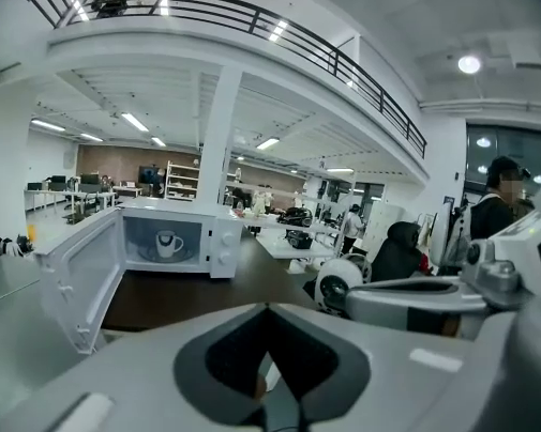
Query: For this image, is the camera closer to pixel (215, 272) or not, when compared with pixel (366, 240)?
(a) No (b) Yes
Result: b
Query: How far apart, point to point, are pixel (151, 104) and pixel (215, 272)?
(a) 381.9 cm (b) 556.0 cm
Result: a
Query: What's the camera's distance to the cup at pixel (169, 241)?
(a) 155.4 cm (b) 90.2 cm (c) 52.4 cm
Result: c
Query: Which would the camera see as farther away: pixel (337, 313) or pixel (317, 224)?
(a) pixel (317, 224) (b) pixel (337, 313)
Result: a
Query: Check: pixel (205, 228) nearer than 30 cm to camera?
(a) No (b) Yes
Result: a
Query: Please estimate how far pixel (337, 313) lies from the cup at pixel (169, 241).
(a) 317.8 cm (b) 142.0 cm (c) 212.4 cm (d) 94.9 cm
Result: d
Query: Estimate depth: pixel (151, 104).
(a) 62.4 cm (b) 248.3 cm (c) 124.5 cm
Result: b
